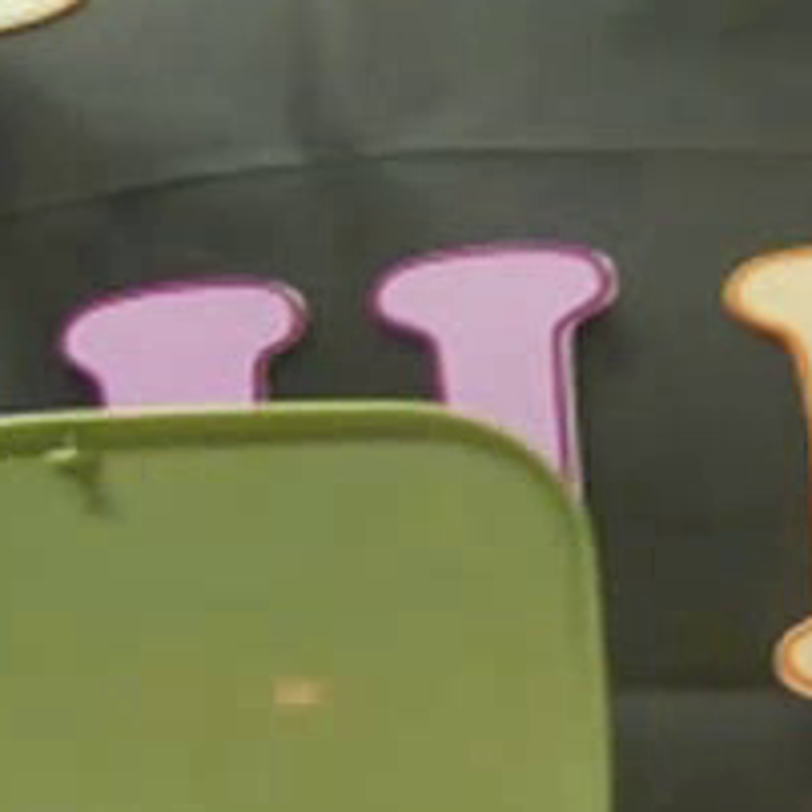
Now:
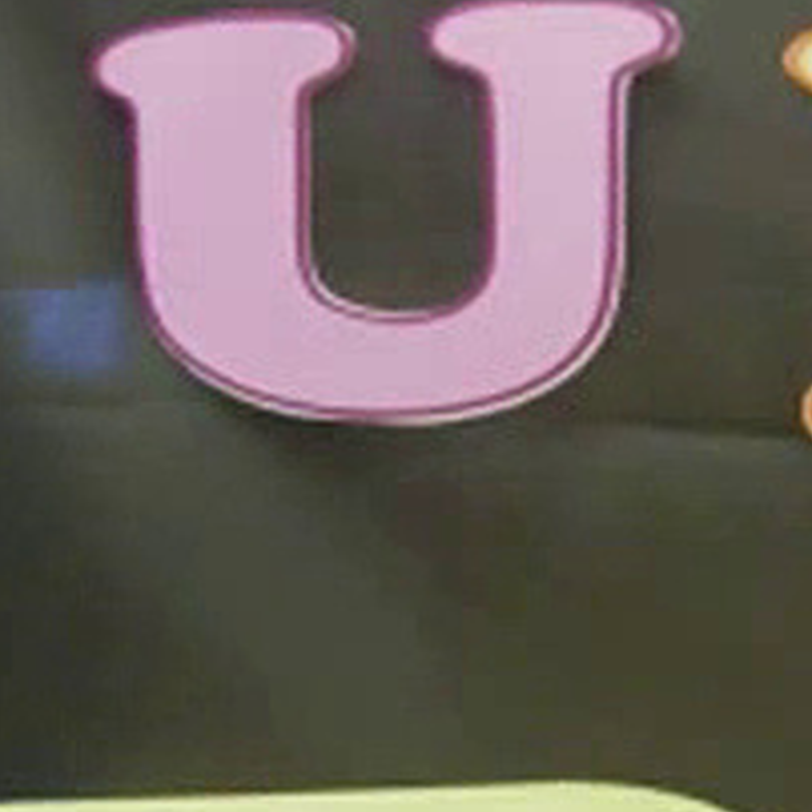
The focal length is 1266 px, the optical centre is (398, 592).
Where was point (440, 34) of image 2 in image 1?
[386, 294]
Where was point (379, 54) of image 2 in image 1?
[329, 319]
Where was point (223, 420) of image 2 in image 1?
hidden
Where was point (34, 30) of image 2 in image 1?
[3, 303]
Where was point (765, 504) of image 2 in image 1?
[749, 761]
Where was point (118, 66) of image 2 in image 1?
[84, 340]
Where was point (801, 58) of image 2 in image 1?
[742, 291]
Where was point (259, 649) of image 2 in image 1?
out of view
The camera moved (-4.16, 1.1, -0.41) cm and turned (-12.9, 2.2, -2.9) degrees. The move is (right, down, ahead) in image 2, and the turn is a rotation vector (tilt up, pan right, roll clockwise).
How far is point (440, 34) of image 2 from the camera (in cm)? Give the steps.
In image 1: (386, 294)
Lens distortion: too large to triangulate
Estimated depth ≈ 63.2 cm
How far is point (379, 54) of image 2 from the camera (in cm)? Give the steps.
In image 1: (329, 319)
Lens distortion: too large to triangulate
Estimated depth ≈ 64.4 cm
